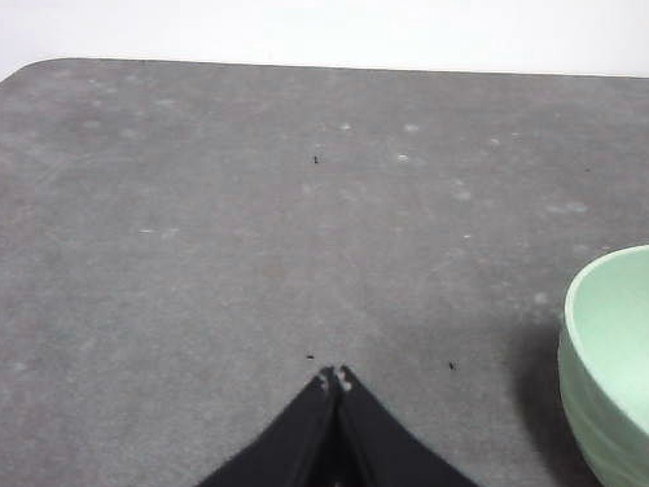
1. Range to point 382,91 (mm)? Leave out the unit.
697
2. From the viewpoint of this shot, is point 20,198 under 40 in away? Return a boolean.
True
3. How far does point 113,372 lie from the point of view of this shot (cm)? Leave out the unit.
29.1
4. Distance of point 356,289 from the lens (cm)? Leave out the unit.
35.8
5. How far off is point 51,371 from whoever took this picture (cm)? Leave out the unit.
29.0
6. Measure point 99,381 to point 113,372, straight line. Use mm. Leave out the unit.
8
